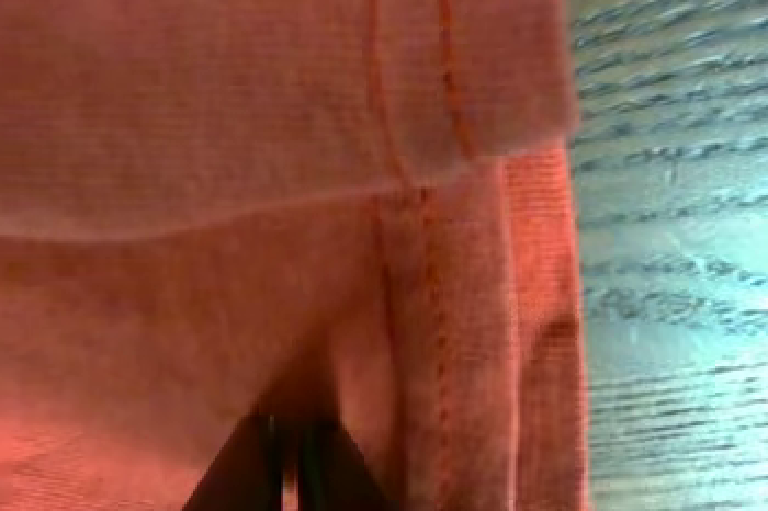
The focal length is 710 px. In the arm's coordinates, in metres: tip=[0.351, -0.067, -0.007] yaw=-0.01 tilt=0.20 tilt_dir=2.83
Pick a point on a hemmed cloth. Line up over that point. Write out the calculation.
Hemmed cloth: pixel (77, 128)
Where the gripper would land: (286, 451)
Error right in the picture ≈ -0.023 m
Error up in the picture ≈ 0.044 m
Picture right, in the arm's axes = (cos(yaw), sin(yaw)) = (cos(-0.01), sin(-0.01)) = (1.000, -0.010)
Picture up, in the arm's axes = (-sin(yaw), cos(yaw)) = (0.010, 1.000)
Move = error right * picture right + error up * picture up = -0.023 * (1.000, -0.010) + 0.044 * (0.010, 1.000) = (-0.023, 0.044) m
Target = tip + move = (0.351, -0.067) + (-0.023, 0.044) = (0.328, -0.023) m
Distance to move = sqrt((-0.023)^2 + 0.044^2) = 0.050 m
Lined up to begin with (within 0.02 m)? 0.050 >= 0.02, so no
